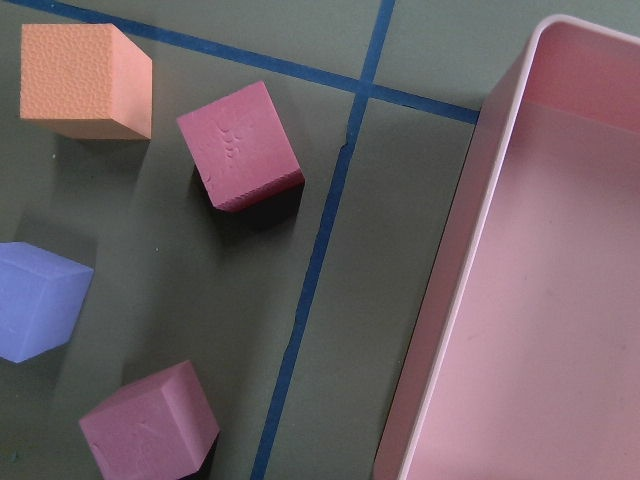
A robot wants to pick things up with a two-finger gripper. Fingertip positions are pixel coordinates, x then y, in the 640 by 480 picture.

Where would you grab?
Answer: [[89, 22], [96, 152]]

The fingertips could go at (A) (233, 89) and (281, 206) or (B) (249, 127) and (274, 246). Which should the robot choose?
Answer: A

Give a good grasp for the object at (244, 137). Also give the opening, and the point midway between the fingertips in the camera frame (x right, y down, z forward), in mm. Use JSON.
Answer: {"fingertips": [[194, 176], [301, 128]], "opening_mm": 82, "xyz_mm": [-51, -60, 320]}

